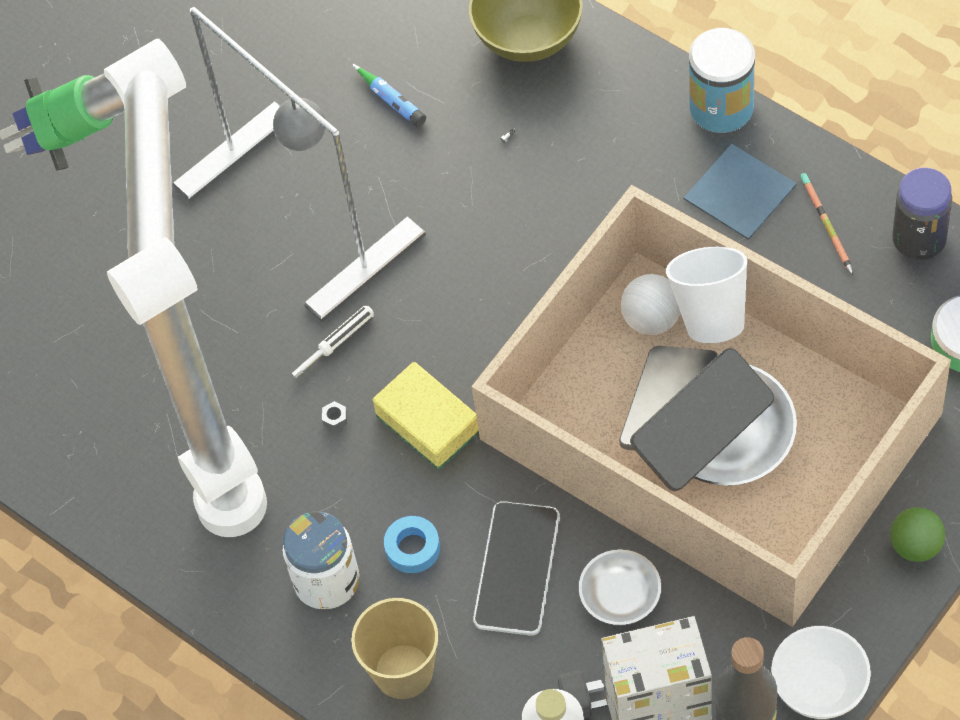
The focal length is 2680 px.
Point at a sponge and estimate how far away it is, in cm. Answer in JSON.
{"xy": [426, 415], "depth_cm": 289.0}
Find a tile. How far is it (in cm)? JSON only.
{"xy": [740, 191], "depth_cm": 304.1}
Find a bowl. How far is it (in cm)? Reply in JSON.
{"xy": [619, 587], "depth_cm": 281.1}
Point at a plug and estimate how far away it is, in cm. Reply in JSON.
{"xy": [581, 690], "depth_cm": 272.1}
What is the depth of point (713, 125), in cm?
307.1
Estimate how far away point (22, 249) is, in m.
3.081
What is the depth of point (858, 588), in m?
2.794
